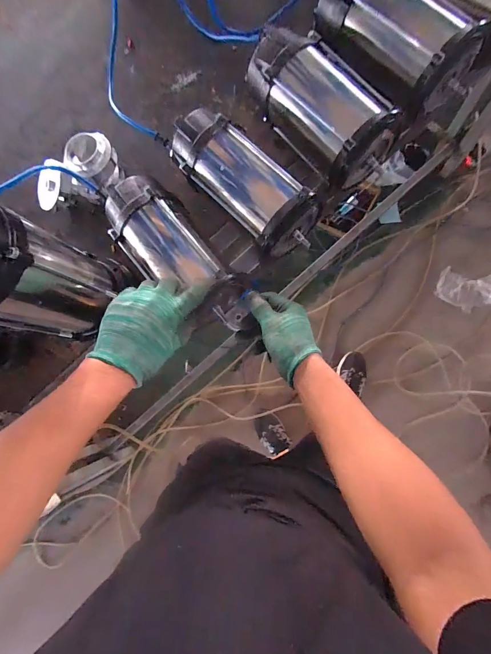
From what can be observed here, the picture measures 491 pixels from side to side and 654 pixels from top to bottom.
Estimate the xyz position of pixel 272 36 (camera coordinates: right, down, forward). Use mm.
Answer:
(42, -464, 512)

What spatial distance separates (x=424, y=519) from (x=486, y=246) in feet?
4.748

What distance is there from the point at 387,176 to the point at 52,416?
143.8cm

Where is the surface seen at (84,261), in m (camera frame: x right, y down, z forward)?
(-0.236, -0.097, 0.471)

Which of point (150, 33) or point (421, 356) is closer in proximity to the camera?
point (150, 33)

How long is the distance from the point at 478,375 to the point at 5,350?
153.2 cm

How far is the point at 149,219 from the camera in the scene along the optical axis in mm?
518

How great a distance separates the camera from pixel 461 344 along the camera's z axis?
1.308 metres

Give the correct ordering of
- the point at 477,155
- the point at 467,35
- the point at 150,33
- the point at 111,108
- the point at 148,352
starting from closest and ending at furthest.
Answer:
the point at 148,352 < the point at 467,35 < the point at 111,108 < the point at 150,33 < the point at 477,155

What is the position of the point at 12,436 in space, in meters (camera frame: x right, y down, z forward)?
(-0.221, 0.105, 0.305)

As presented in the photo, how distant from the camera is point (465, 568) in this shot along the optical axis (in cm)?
25.9

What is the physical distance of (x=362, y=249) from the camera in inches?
54.98

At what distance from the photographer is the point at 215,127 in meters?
0.501

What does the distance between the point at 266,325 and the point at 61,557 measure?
5.419 ft

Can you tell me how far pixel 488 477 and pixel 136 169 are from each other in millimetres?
1534

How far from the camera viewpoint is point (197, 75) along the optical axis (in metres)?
0.660

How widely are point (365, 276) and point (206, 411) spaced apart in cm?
87.3

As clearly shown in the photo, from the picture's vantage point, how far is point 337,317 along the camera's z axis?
4.366ft

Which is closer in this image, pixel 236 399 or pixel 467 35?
pixel 467 35

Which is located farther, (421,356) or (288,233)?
(421,356)

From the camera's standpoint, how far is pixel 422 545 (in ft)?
0.927

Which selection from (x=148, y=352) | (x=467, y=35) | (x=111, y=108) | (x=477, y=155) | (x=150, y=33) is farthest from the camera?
(x=477, y=155)

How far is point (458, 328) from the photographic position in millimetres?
1325
